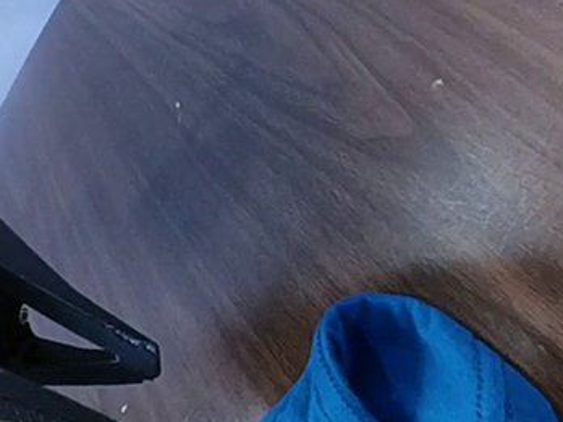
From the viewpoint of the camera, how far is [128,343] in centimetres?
16.4

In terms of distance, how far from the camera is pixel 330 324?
0.514 ft

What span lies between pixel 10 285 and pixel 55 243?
0.574 ft

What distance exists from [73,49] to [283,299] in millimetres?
298

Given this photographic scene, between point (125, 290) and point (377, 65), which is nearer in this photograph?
point (377, 65)

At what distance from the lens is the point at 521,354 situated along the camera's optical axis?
0.454ft

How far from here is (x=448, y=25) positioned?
0.180 metres

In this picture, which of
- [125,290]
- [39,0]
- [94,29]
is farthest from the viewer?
[39,0]

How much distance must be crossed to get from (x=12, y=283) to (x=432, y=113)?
5.84 inches

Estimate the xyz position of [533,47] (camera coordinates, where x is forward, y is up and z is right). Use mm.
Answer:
(157, 52, 80)

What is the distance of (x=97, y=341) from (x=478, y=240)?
12.1 cm

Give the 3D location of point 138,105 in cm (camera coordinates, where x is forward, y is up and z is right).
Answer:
(29.9, 5.8, -8.1)

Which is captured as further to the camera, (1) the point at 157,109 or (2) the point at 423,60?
(1) the point at 157,109

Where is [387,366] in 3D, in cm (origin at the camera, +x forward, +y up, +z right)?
(15.4, -4.6, 3.0)

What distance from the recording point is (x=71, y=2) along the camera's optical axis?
0.429 metres

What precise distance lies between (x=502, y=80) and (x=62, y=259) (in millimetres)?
266

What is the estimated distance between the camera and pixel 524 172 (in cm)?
15.0

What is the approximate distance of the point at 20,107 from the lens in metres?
0.439

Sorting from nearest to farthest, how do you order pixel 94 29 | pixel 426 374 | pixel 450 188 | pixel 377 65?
pixel 426 374
pixel 450 188
pixel 377 65
pixel 94 29

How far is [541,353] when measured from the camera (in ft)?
0.443

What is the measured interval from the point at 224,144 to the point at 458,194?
0.375ft

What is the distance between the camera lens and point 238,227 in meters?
0.223

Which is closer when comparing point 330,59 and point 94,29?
point 330,59
